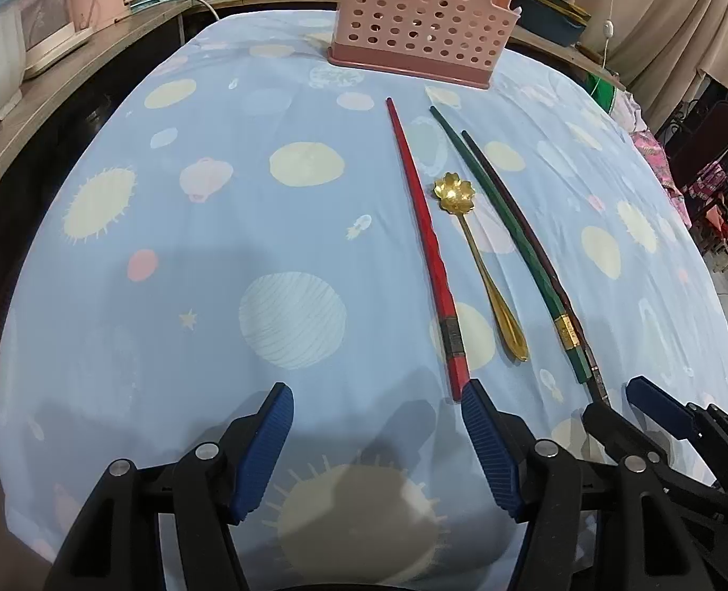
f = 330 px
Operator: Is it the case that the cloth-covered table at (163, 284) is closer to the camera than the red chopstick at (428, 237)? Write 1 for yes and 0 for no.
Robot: 1
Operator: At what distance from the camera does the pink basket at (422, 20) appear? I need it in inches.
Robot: 8.8
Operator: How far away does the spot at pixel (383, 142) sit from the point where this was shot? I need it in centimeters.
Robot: 20.8
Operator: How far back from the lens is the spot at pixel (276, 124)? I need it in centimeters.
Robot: 20.4
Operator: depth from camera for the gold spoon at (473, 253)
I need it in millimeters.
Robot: 174
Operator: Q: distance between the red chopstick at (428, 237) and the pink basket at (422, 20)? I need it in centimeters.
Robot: 23.8
